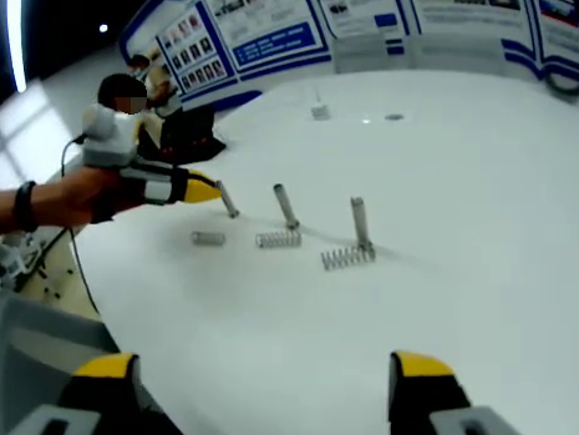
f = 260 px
Query: Give me the range from the camera to the surface at (204,218). (in millimetres)
Result: roughly 392 millimetres
Query: What's the distance between the surface at (65,87) and the surface at (204,218) (millimetres)?
Result: roughly 4671 millimetres
Query: If you measured from the camera, would the surface at (168,369) or the surface at (207,57) be closer?
Result: the surface at (168,369)
Query: What's the length of the vector from the surface at (67,279) to the surface at (100,125) (millimetres)?
Result: roughly 2697 millimetres
Query: Camera-wise, the surface at (100,125) or the surface at (67,279), which is closer?
Result: the surface at (100,125)
